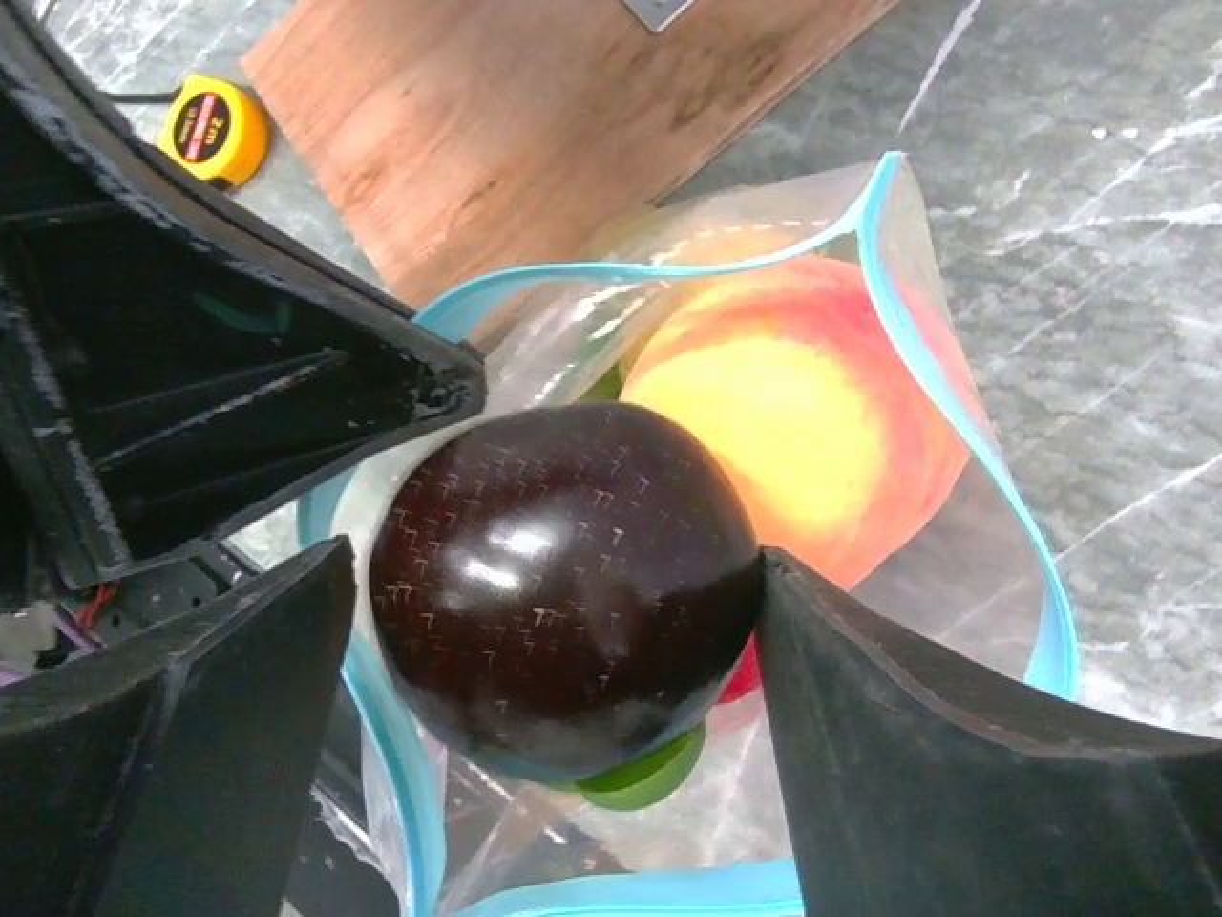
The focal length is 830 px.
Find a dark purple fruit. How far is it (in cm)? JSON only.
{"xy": [568, 574], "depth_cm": 12.2}
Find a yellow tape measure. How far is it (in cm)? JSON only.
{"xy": [216, 130], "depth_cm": 44.1}
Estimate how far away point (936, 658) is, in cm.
9.2
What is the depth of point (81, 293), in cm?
12.8
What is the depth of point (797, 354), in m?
0.16
